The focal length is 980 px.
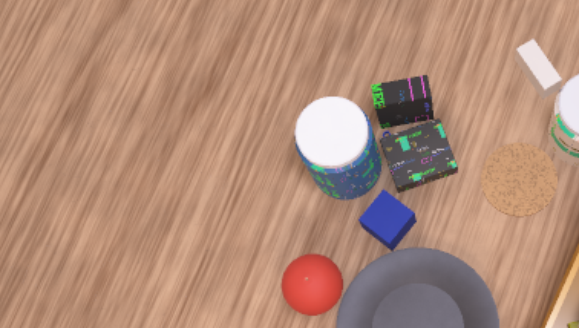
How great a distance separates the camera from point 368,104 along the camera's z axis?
126.0 centimetres

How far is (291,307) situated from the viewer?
45.79 inches

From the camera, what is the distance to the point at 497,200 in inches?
46.91

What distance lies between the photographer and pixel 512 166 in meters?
1.20

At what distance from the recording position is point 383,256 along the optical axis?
118.5 cm

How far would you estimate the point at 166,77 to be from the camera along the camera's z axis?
51.97 inches
